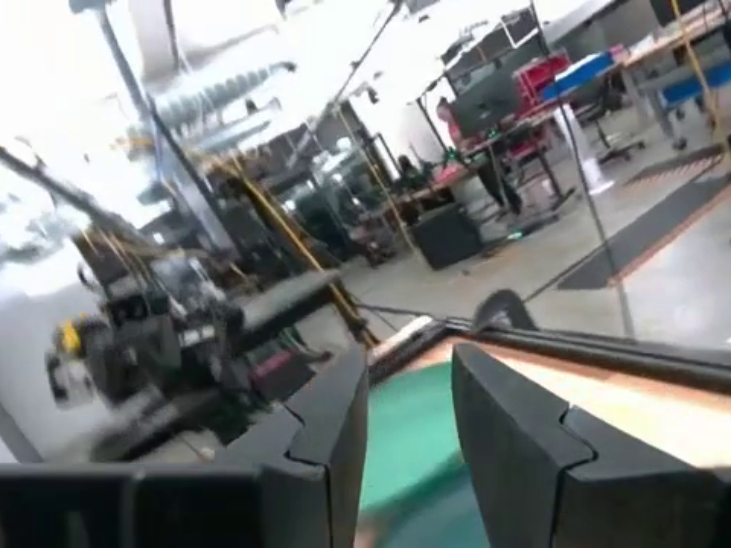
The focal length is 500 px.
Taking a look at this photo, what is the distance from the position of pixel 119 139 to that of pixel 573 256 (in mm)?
4070

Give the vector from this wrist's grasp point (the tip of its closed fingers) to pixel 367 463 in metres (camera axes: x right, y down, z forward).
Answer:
(-0.009, 0.201, 0.461)

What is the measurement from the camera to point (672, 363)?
0.420 meters

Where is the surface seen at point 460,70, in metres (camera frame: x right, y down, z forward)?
(1.004, -2.140, 5.168)

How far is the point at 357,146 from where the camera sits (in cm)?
565.5

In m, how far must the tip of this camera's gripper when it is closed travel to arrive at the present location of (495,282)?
3.806

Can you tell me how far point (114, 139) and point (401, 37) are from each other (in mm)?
3116

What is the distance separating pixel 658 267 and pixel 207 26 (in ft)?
13.384

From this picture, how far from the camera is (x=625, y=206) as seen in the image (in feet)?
12.447

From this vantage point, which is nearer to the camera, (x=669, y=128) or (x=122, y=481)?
(x=122, y=481)

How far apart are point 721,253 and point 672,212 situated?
915 millimetres

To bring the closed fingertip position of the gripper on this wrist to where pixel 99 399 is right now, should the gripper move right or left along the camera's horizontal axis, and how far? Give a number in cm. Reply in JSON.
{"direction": "left", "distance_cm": 31.6}

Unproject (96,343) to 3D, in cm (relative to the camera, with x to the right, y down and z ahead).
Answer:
(-30.2, 7.8, 55.3)

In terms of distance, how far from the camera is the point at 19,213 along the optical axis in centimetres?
435.5

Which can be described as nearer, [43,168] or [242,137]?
[43,168]

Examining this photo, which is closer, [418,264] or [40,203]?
[40,203]

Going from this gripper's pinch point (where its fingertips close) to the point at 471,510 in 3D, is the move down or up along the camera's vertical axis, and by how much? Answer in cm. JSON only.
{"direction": "down", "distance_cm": 17.1}

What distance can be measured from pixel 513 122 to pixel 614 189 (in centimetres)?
115.6

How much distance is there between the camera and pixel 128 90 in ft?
14.348

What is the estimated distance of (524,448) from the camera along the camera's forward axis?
69mm

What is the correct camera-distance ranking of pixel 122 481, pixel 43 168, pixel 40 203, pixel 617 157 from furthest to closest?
pixel 617 157 → pixel 40 203 → pixel 43 168 → pixel 122 481

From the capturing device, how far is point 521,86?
4057 millimetres

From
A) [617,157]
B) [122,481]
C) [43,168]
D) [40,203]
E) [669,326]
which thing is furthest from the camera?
[617,157]

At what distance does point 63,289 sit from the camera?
4487mm

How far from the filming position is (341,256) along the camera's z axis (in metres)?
5.769

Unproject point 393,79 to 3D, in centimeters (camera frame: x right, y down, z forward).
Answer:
(31.3, -214.8, 544.7)

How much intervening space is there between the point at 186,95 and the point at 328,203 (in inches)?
73.20
